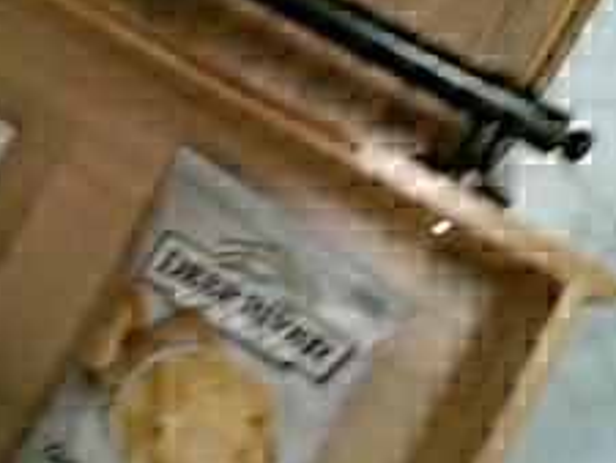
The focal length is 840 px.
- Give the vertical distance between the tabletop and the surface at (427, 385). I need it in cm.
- Relative to the tabletop, the height of the surface at (427, 385) is 2.8 cm.
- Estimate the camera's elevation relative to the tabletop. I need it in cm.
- The lens's height over the tabletop is 44.4 cm.
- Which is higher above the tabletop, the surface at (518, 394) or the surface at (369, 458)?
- The one that's higher is the surface at (518, 394).
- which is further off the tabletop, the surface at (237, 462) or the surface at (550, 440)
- Of the surface at (237, 462) and the surface at (550, 440), the surface at (237, 462) is higher.
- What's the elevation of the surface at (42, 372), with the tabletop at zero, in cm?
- Measured up from the tabletop, the surface at (42, 372) is at 2.8 cm.
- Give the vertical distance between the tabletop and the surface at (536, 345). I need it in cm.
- Measured up from the tabletop, the surface at (536, 345) is at 10.9 cm.
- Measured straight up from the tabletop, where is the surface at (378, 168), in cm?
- The surface at (378, 168) is 11.2 cm above the tabletop.
